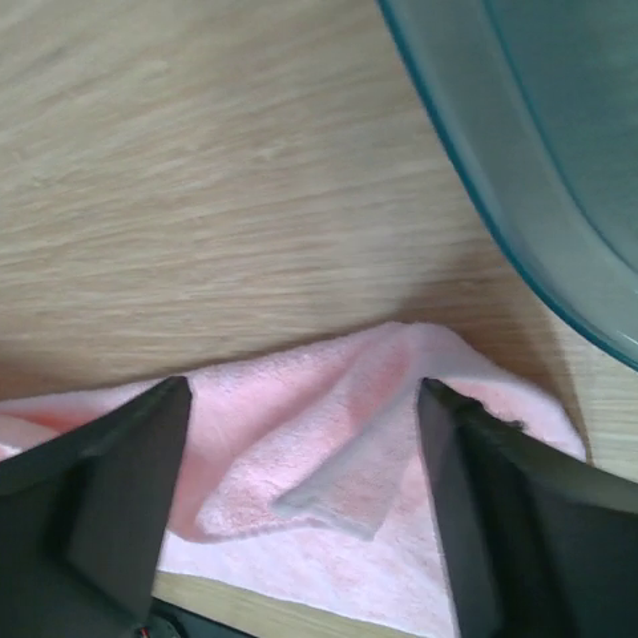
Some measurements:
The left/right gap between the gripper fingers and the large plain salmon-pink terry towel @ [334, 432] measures 1.3 centimeters to the right.
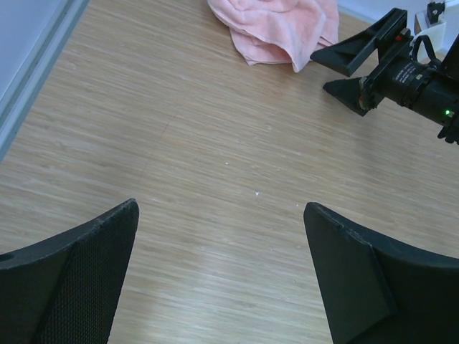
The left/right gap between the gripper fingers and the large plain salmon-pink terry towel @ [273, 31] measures 7.6 centimeters to the right.
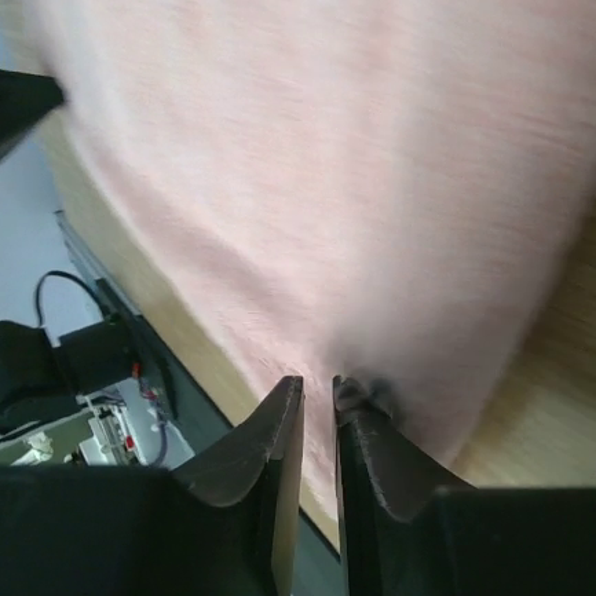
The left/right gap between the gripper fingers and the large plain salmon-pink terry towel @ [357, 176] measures 1.0 centimeters to the right.
